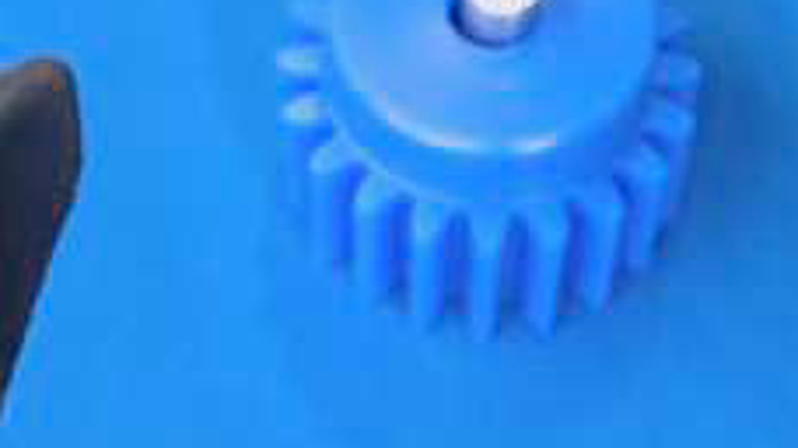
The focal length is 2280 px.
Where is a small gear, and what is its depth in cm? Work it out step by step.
Position in the image: (488, 75)
Endpoints: (281, 110), (694, 110)
Apparent size = 694 − 281 = 413 px
Real size ≈ 6.2 cm
Distance = focal length × real size / apparent size = 2280 × 6.2 / 413 = 34.2 cm
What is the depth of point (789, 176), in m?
0.369
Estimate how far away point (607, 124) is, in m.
0.324
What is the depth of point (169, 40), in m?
0.379
